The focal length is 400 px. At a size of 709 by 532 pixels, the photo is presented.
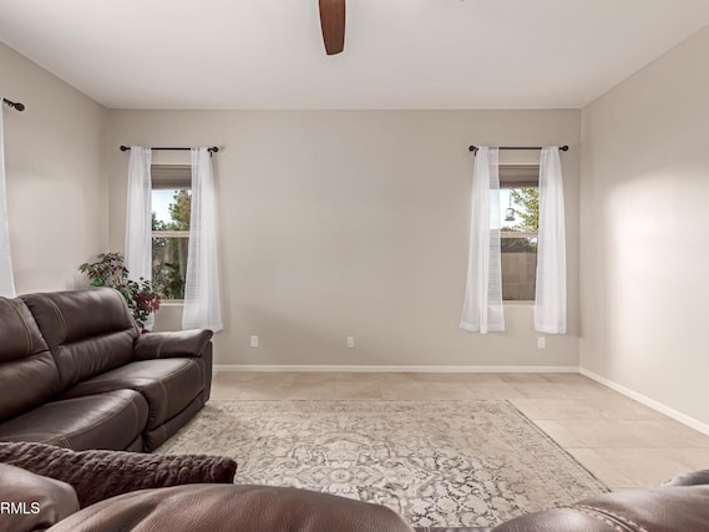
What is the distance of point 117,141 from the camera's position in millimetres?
4433

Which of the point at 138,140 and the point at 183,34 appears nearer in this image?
the point at 183,34

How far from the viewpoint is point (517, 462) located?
2405mm

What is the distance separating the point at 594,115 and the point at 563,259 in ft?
5.08

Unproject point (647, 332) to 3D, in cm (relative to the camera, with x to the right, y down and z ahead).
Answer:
(253, 57, 348)

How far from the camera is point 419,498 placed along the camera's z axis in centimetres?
201

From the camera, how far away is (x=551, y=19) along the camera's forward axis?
2810 mm

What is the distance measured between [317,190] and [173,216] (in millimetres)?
1663

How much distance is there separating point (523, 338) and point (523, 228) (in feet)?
4.04

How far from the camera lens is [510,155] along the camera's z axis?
446cm

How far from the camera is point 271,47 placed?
10.4ft

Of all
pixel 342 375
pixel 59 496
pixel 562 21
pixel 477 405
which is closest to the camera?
pixel 59 496

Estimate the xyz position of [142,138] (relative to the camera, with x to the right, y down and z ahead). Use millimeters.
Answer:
(-2365, -1419, 4432)

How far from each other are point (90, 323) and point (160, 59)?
7.29ft

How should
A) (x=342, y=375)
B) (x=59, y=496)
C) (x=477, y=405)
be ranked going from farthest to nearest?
1. (x=342, y=375)
2. (x=477, y=405)
3. (x=59, y=496)

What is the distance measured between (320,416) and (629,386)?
2.85 metres

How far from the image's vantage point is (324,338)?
4.45 meters

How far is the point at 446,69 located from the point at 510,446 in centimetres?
307

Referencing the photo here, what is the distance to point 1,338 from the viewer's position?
6.79ft

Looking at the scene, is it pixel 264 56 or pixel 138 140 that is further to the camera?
pixel 138 140

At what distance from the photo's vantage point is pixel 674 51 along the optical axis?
3.19 metres

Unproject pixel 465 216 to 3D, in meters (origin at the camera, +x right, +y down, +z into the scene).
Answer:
(1.23, -0.55, 4.45)

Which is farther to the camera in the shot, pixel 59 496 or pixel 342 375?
pixel 342 375
